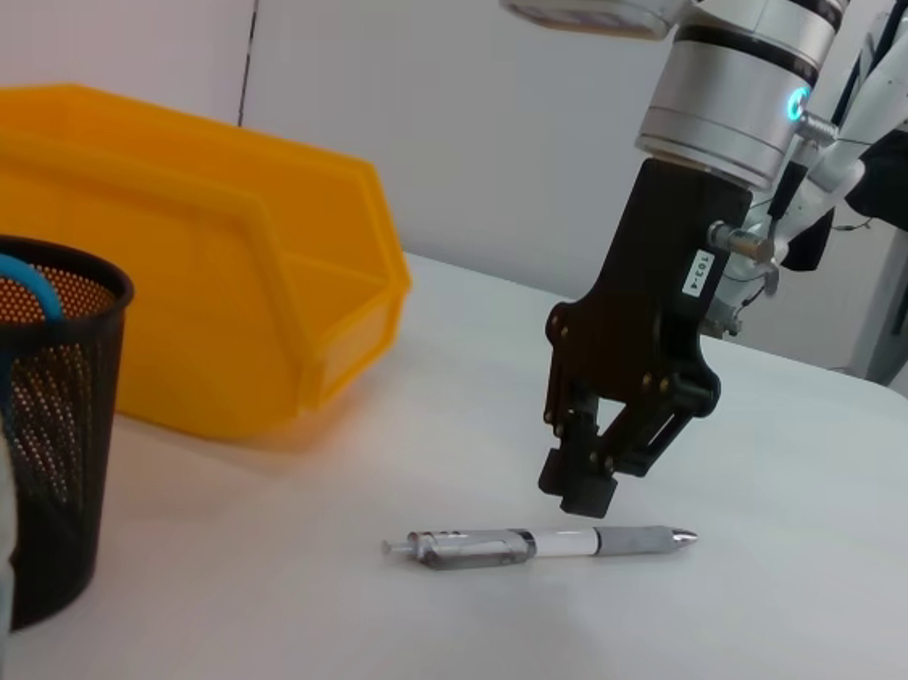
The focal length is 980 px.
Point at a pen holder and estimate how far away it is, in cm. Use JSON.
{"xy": [66, 442], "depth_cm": 30.5}
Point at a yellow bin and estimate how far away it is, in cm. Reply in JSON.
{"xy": [255, 245], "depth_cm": 40.0}
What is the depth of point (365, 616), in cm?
35.5
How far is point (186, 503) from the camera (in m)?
0.40
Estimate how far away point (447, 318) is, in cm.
67.9
